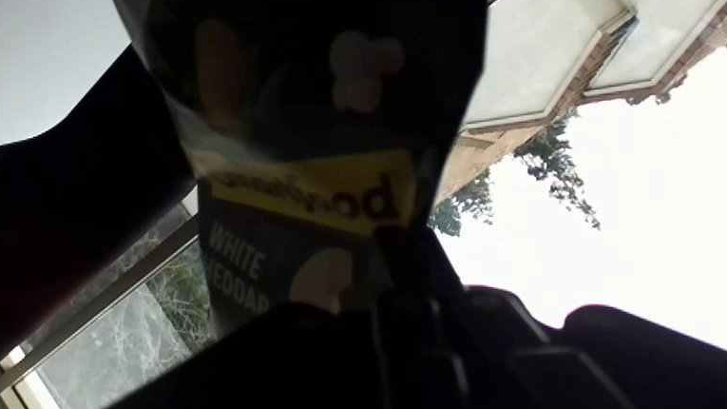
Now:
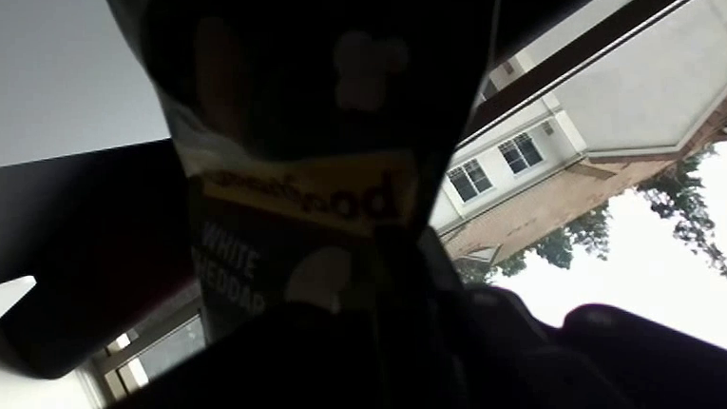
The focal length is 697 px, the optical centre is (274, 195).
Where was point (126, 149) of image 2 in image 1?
out of view
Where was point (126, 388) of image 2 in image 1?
[26, 403]
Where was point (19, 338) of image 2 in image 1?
out of view
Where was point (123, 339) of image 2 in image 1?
[16, 352]
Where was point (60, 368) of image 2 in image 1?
out of view
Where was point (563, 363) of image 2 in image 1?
on the gripper
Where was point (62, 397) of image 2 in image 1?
out of view
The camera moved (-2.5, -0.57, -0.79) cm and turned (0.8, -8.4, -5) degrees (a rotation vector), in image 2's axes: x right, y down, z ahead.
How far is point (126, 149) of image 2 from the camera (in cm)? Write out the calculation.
Same point in image 1: out of view, so can't triangulate
Estimated depth ≈ 171.1 cm
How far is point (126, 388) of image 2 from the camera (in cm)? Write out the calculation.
Same point in image 1: (26, 403)
Lens distortion: small
Corrected for the turn = (26, 403) rotated by (-0.8, 8.4, 5) degrees = (119, 388)
Disparity in x = 119 - 126 = -7 px, too small to triangulate
Estimated depth ≈ 247.0 cm
